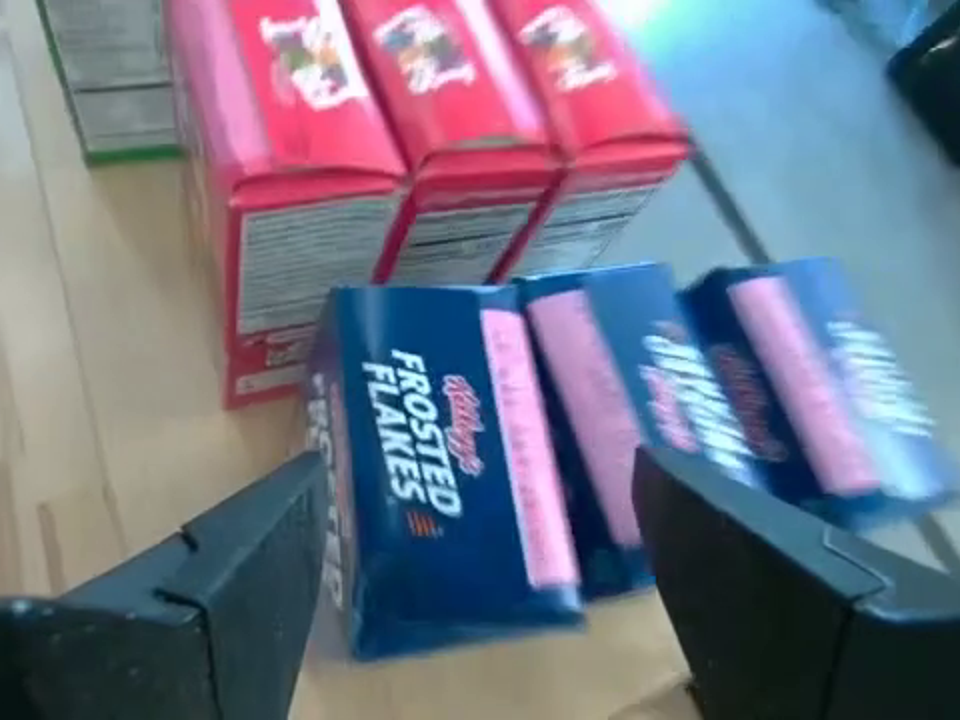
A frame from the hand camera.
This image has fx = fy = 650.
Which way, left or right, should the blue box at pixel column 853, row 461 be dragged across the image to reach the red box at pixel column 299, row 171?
left

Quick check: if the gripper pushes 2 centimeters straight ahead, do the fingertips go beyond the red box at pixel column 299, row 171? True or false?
false

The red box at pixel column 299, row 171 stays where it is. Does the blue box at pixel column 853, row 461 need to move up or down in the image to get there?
up

